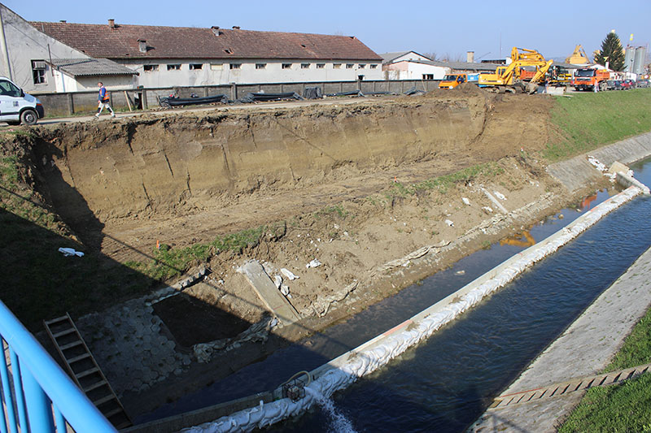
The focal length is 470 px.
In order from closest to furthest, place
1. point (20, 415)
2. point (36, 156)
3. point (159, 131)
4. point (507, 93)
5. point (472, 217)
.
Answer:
point (20, 415) → point (36, 156) → point (159, 131) → point (472, 217) → point (507, 93)

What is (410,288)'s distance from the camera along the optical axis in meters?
15.2

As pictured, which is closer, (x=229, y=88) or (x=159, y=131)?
(x=159, y=131)

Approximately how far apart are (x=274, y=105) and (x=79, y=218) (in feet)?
47.4

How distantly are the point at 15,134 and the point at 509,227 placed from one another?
18.6m

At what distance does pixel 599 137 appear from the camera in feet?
113

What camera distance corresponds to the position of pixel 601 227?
20.7 meters

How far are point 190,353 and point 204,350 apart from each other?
0.32m

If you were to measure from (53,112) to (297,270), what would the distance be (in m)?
15.9

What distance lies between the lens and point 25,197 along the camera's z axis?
1241 cm

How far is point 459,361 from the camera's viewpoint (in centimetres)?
1153

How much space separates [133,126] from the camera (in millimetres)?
15961

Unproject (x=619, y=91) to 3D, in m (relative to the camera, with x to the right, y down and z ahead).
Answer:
(30.49, -12.99, 48.56)

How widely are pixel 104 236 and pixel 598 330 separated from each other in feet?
44.3

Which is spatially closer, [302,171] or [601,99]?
[302,171]

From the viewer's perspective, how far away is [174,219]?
51.8ft

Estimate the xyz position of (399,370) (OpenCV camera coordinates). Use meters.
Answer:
(1.76, 3.68, 11.22)

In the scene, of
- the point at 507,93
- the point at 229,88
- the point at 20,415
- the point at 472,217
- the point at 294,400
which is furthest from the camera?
the point at 507,93

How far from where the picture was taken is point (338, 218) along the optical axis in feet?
55.8

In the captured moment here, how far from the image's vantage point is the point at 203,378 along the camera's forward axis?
35.1 feet

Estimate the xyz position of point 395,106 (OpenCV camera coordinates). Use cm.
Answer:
(396, -623, 2638)

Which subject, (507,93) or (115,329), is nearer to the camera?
(115,329)

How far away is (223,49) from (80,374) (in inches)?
1426
